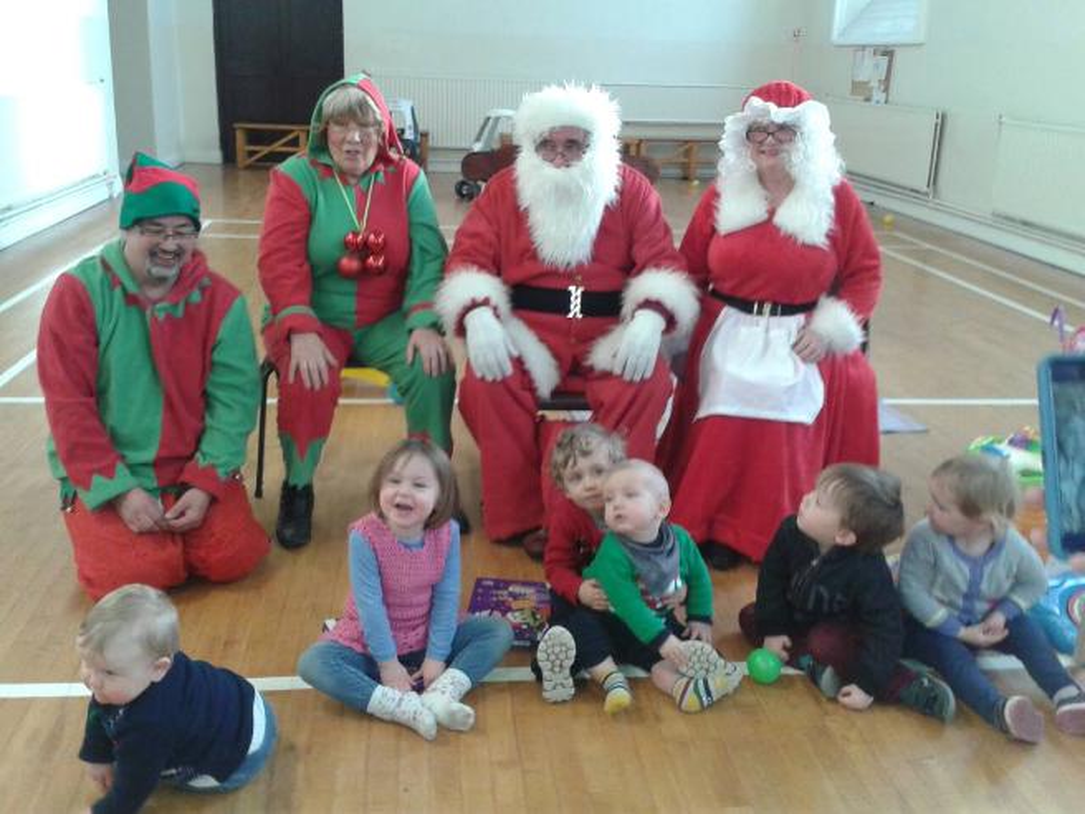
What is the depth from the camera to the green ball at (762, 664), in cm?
231.4
